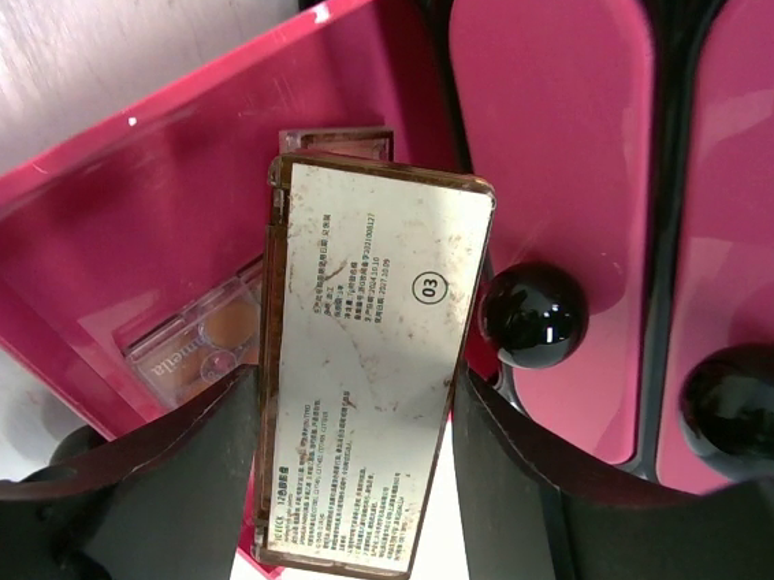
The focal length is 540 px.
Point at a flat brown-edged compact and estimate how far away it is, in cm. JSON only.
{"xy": [371, 363], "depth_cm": 13.6}
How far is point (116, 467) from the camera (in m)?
0.08
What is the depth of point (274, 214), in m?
0.12
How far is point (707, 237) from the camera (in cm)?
10.9
